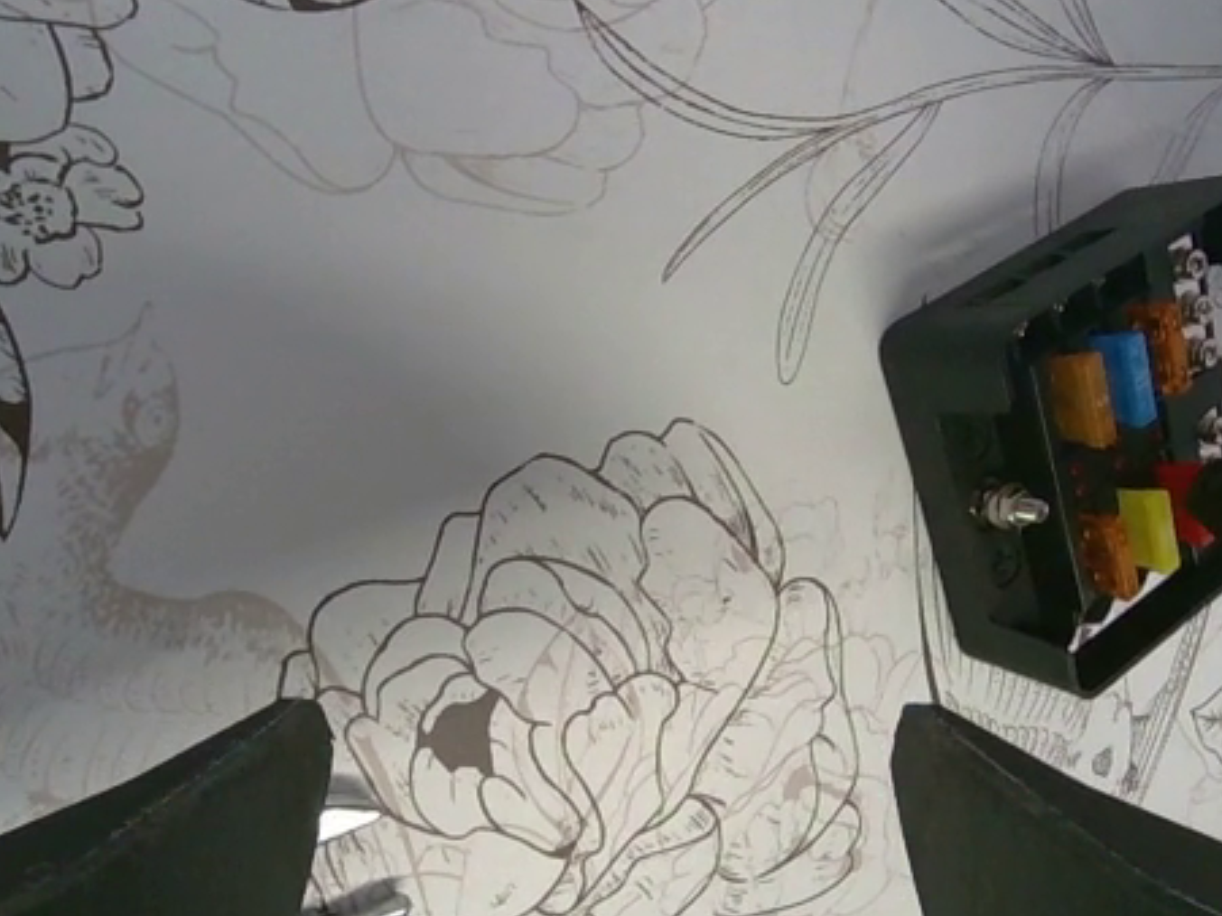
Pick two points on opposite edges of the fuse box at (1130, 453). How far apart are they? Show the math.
Actual span ≈ 9.1 cm
Edge pixels: (1067, 225), (1179, 625)
Apparent span = √((1179 - 1067)² + (625 - 225)²) = 415 px
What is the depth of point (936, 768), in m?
0.13
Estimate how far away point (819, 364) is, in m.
0.21
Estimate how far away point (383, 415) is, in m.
0.17
